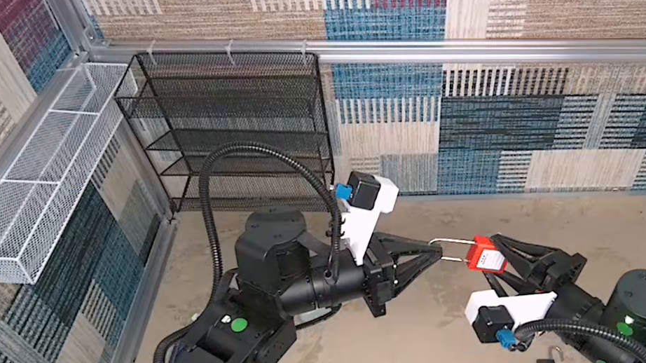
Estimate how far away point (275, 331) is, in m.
0.52
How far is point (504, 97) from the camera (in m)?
1.09
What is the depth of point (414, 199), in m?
1.27
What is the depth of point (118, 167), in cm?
108.4
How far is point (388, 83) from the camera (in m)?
1.06
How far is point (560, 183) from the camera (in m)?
1.27
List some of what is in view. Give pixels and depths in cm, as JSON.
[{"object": "black wire mesh shelf", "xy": [183, 104], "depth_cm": 106.2}]
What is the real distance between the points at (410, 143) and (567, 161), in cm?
36.8
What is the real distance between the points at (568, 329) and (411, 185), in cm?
75.3
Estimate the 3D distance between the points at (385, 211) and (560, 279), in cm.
19.7
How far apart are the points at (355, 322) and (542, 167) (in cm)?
56.7
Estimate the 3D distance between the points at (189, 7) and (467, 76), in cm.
52.0
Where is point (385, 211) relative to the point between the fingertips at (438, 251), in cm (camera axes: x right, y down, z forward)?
-6.1, -4.3, -7.0
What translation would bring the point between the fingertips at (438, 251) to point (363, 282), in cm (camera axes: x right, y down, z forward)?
-8.5, 3.3, -5.1
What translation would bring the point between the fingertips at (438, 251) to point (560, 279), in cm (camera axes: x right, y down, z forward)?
12.3, 2.9, -6.7
